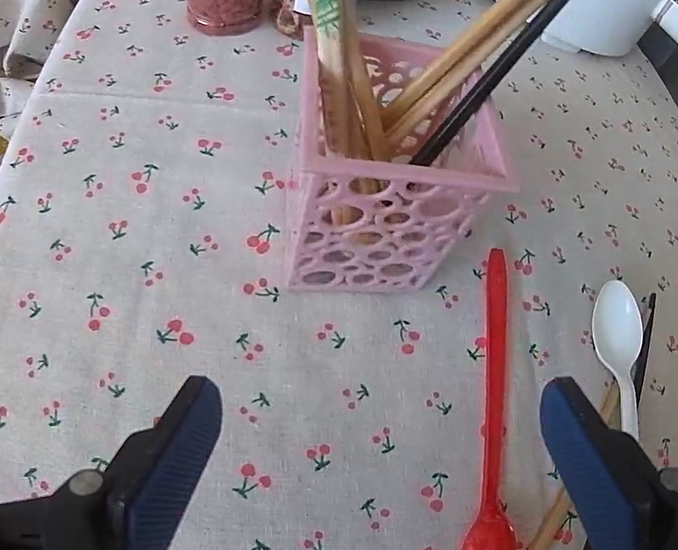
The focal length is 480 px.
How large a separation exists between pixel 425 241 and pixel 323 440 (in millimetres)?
97

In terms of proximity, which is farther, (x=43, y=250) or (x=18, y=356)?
(x=43, y=250)

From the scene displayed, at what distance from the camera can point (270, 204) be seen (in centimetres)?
25.2

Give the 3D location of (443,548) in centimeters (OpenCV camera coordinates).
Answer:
(4.4, 12.3, 18.6)

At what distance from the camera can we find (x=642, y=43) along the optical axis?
47.3cm

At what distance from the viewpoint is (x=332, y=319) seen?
23.0 centimetres

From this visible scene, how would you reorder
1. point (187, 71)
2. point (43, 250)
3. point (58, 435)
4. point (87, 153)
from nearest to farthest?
1. point (58, 435)
2. point (43, 250)
3. point (87, 153)
4. point (187, 71)

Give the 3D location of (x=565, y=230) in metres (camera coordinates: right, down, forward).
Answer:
(0.146, -0.028, 0.287)

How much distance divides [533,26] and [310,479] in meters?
0.205

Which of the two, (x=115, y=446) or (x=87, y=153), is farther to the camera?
(x=87, y=153)

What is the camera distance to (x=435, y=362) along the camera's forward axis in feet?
0.751

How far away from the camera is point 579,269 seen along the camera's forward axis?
274 mm

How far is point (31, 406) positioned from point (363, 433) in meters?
0.153

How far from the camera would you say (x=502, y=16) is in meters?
0.161

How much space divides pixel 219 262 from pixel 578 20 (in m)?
0.372

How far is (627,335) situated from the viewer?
243 millimetres

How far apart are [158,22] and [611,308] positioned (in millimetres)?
361

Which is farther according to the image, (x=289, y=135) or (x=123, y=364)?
(x=289, y=135)

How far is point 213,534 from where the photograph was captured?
0.174 meters

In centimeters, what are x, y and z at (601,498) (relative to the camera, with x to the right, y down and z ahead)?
(4.7, 4.2, 7.2)

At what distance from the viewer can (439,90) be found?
18.8 centimetres

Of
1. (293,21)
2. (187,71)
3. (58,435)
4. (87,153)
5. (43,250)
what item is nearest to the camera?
(58,435)

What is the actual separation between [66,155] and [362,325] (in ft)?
0.625
